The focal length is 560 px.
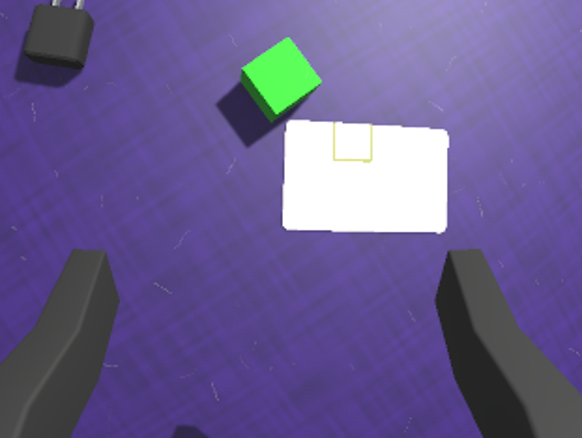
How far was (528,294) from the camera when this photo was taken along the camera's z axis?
0.294 m

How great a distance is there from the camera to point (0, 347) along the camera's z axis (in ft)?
0.844

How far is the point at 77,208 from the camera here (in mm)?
261

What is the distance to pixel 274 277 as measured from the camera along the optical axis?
0.275 m

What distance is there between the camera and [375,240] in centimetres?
28.1

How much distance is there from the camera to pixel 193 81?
26.7 cm

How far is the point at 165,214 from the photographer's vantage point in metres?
0.267
